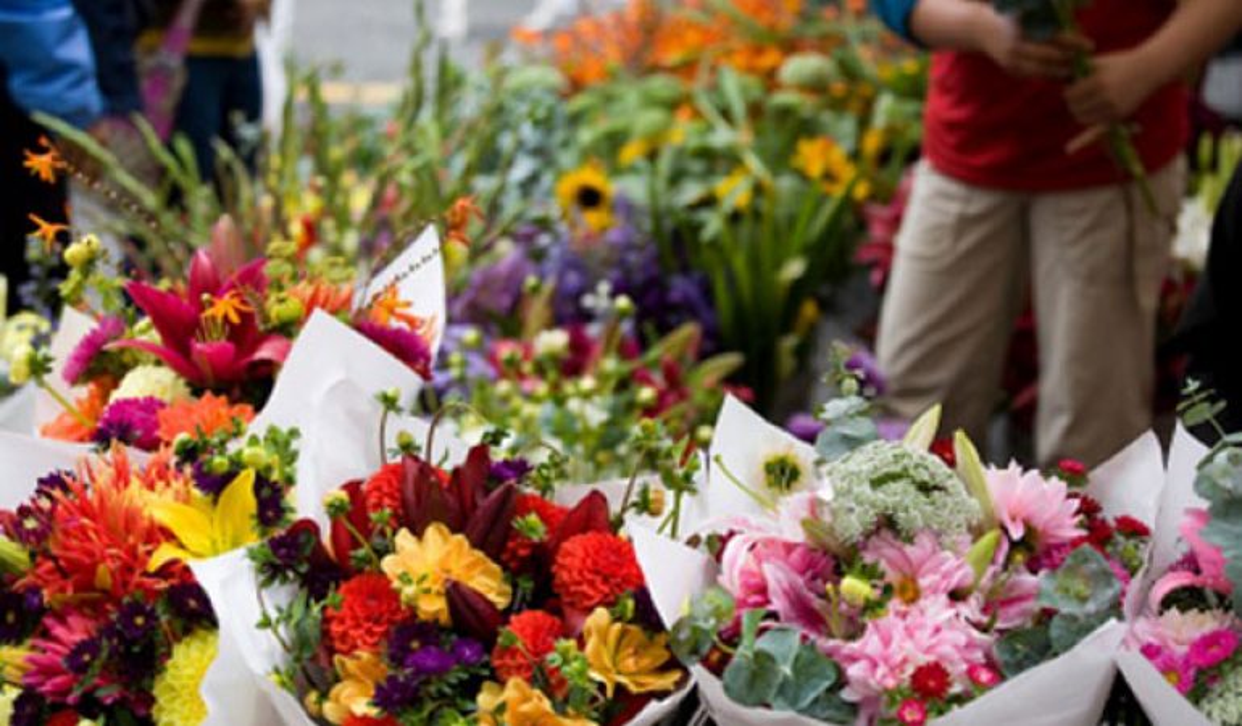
[request] What would you say the width of the pink lily seen at (210, 325) is, in feet?
[reply] 0.5 feet
[request] What would you say the width of the khaki pants is, in feet?
[reply] 1.2 feet
[request] When you look at this photo, can you tell me which of the two, the pink lily seen at (210, 325) or the khaki pants, is positioned farther away from the camera that took it?
[reply] The khaki pants
